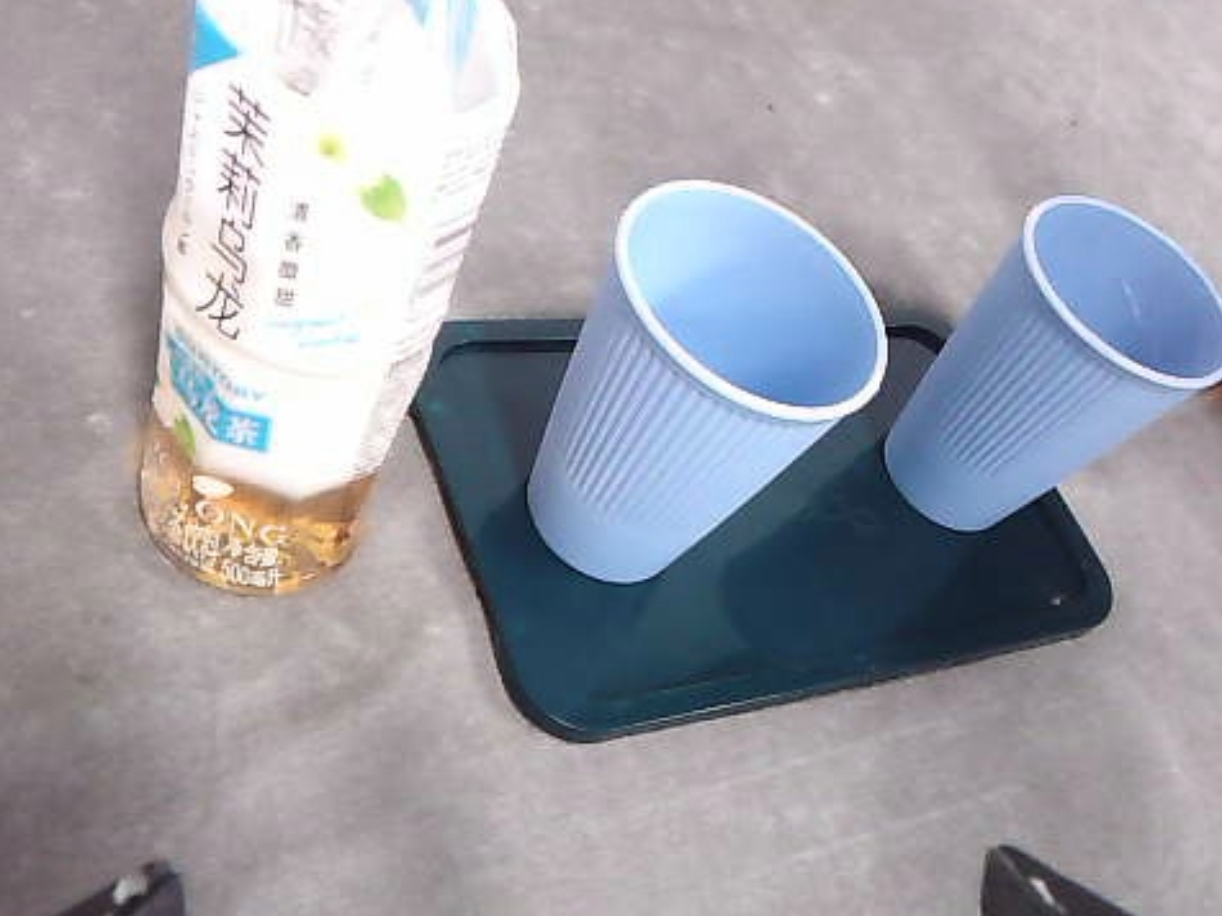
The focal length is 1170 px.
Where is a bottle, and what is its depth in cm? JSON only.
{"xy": [346, 111], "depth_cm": 20.9}
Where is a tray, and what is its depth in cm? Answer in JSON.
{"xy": [827, 587], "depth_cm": 42.4}
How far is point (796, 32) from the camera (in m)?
0.615
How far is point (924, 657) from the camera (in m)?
0.421
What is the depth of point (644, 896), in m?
0.341
